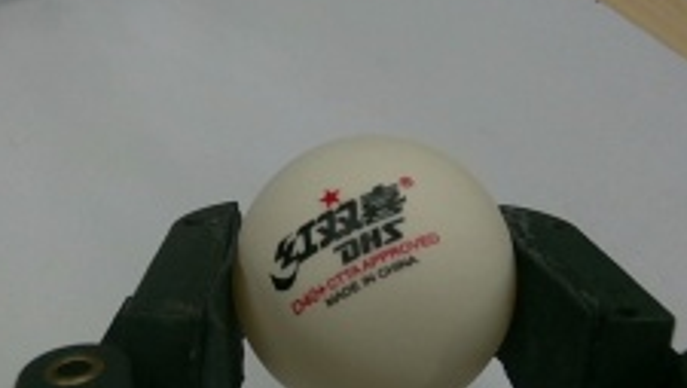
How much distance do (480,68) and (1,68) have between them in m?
0.209

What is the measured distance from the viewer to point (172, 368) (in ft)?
0.232

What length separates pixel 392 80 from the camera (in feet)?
0.983

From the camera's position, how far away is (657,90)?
32.8cm

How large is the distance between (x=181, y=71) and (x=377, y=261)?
0.723 ft

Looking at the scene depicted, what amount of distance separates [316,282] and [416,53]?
24.7 cm

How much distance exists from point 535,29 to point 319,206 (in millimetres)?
289

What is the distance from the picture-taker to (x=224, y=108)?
10.66 inches

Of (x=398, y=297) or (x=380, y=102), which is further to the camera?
(x=380, y=102)

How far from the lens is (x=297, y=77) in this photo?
29.0cm

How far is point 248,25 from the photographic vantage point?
0.306 metres

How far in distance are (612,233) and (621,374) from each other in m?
0.207

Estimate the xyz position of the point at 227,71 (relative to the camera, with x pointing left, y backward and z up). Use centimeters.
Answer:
(5.0, -28.5, 5.2)

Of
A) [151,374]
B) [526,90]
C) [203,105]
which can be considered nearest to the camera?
[151,374]

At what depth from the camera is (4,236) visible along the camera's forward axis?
0.216 m

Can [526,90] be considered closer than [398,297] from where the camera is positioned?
No

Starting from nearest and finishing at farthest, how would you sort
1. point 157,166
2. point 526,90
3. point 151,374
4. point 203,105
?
point 151,374 < point 157,166 < point 203,105 < point 526,90

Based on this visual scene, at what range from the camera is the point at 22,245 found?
0.706 ft

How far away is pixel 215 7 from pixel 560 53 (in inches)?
6.65

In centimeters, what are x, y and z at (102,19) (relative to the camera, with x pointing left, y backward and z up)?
(10.7, -29.1, 7.7)

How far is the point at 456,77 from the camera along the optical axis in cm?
30.9

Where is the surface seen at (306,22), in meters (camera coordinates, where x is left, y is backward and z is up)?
(0.018, -0.315, 0.080)

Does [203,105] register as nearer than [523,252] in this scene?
No
